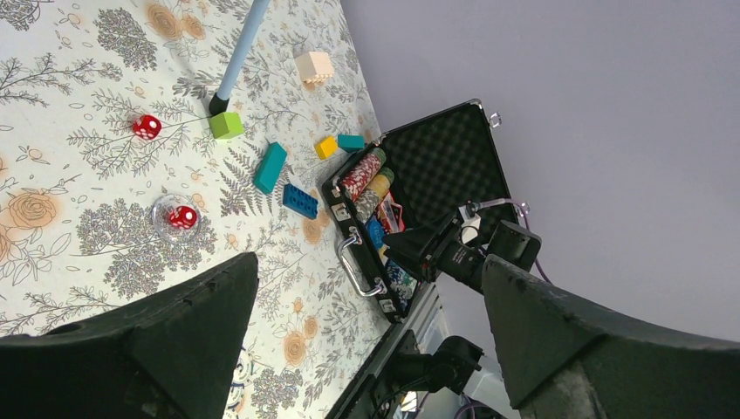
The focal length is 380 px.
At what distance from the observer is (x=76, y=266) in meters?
0.290

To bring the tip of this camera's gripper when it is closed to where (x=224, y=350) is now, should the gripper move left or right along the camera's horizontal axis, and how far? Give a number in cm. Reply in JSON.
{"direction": "left", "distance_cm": 4.4}

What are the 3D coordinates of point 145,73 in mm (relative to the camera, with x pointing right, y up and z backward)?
(-231, 142, -378)

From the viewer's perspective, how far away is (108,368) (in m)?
0.066

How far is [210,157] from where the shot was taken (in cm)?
42.8

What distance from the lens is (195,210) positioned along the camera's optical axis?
39.5 cm

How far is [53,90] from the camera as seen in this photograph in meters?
0.303

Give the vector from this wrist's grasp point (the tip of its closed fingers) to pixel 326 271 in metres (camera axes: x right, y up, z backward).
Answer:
(-0.067, -0.070, -0.425)

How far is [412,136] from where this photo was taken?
744 mm

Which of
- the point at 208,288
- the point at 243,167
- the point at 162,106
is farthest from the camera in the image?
the point at 243,167

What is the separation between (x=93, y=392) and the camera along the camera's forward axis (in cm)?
6.3

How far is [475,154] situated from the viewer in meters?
0.731

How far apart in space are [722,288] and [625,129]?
0.362 metres

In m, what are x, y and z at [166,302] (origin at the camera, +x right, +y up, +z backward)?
(-0.051, -0.022, -0.092)

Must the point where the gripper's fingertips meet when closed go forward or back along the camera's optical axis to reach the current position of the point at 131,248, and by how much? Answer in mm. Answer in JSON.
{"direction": "forward", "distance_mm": 181}

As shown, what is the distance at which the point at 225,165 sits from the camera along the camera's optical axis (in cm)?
44.5

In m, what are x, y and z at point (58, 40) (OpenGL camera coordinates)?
(-0.265, 0.147, -0.315)

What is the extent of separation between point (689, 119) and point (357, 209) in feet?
2.044

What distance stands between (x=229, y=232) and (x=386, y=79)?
1.933ft

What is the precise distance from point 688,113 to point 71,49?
903 mm

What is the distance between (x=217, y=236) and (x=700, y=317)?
0.916m

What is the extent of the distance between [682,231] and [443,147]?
1.616 ft

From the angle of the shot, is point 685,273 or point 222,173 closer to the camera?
point 222,173

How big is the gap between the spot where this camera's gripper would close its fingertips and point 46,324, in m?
0.266

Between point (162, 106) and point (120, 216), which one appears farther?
point (162, 106)

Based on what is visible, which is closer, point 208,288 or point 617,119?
point 208,288

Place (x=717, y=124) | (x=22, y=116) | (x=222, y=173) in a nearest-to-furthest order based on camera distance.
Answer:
(x=22, y=116)
(x=222, y=173)
(x=717, y=124)
